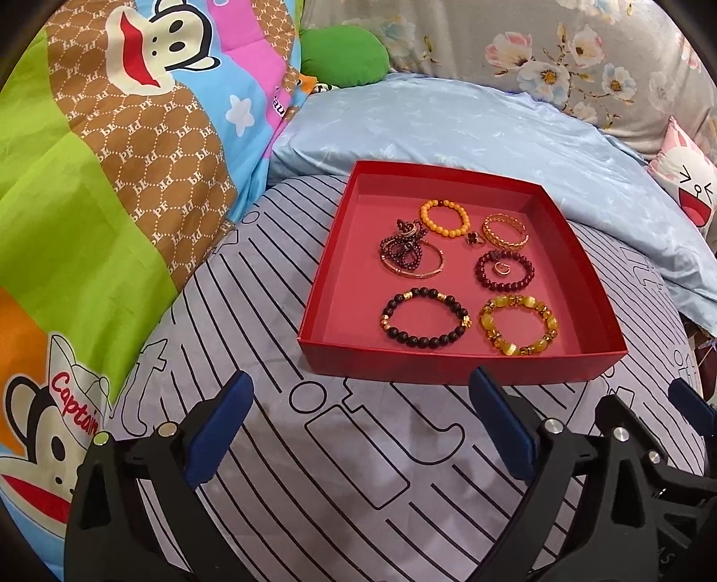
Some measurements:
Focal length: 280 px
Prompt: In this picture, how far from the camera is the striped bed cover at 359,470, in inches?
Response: ~5.8in

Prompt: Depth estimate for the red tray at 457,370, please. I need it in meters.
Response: ~0.155m

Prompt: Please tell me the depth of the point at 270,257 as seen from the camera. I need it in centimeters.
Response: ~26.8cm

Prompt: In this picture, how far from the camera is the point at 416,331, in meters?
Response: ~0.207m

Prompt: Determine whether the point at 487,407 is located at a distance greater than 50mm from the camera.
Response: yes

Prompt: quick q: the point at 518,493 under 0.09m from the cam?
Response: no

